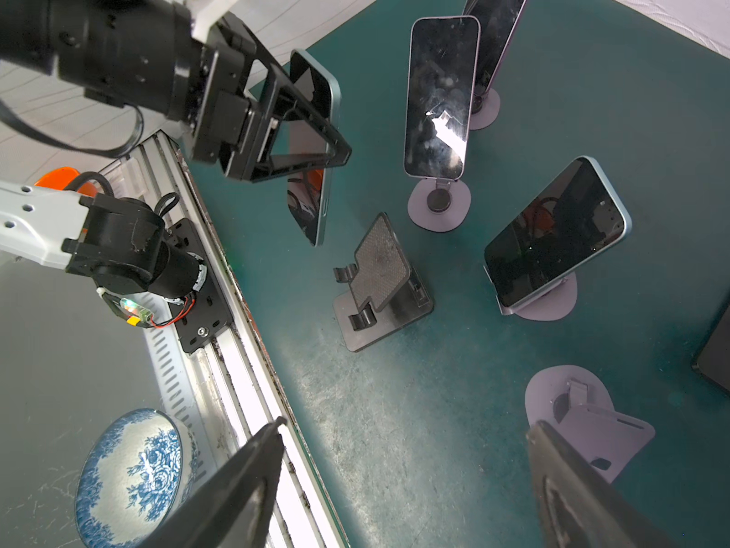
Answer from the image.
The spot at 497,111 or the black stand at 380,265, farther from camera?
the spot at 497,111
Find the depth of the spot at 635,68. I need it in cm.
38.4 cm
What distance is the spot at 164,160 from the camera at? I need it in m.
0.604 m
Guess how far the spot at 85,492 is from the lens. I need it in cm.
36.0 cm
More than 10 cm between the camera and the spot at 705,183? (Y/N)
Y
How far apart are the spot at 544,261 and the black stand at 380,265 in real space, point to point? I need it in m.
0.147 m
